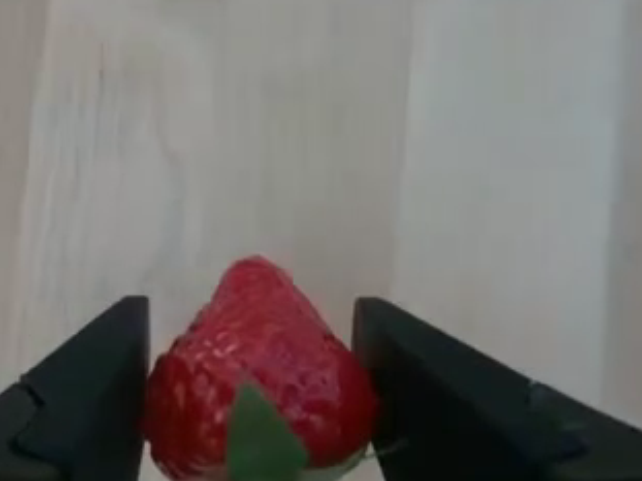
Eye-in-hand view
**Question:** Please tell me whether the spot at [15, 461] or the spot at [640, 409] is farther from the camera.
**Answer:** spot at [640, 409]

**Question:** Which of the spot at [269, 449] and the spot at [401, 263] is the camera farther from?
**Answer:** spot at [401, 263]

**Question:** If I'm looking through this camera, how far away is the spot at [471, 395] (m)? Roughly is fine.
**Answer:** 0.08

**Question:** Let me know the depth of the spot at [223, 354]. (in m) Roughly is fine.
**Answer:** 0.09

